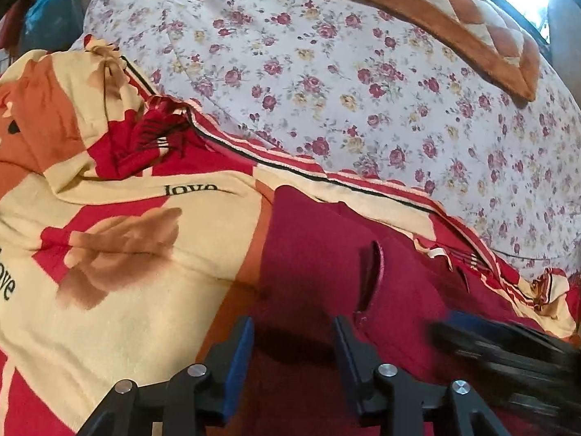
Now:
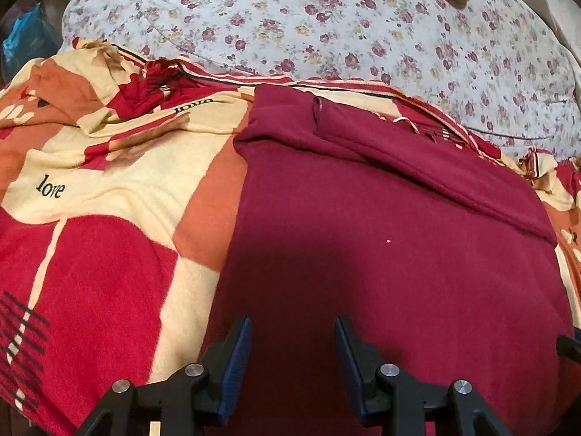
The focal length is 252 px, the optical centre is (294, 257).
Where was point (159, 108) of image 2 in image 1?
[150, 170]
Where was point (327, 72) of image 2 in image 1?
[366, 167]
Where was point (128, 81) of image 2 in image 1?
[122, 118]
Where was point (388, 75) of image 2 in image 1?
[432, 183]
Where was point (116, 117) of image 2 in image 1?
[94, 173]
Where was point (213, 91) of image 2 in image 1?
[222, 165]
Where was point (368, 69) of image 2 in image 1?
[413, 172]
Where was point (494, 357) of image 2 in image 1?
out of view
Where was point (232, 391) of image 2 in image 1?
on the gripper
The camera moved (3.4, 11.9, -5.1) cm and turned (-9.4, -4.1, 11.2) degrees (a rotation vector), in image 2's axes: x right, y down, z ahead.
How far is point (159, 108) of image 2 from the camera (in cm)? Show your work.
In image 1: (150, 170)
Lens distortion: too large to triangulate
Depth by eye ≈ 29.5 cm
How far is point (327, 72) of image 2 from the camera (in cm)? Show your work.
In image 1: (366, 167)
Lens distortion: too large to triangulate
Depth by eye ≈ 34.3 cm
